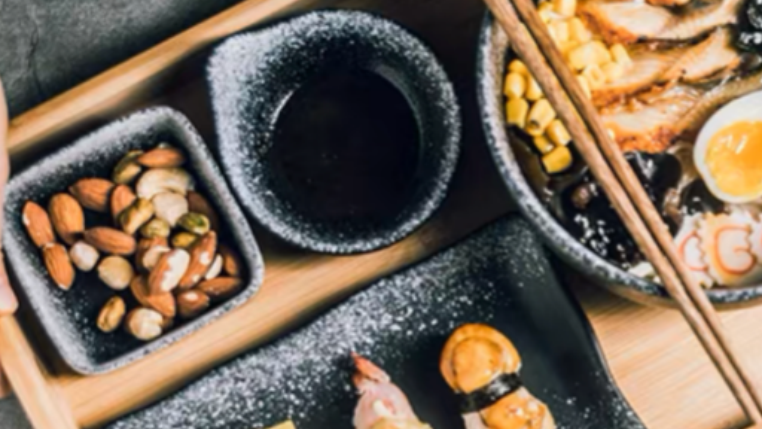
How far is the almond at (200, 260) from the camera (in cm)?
82.1
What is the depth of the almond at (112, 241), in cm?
82.3
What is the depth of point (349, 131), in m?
0.825
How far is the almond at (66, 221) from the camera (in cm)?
82.5
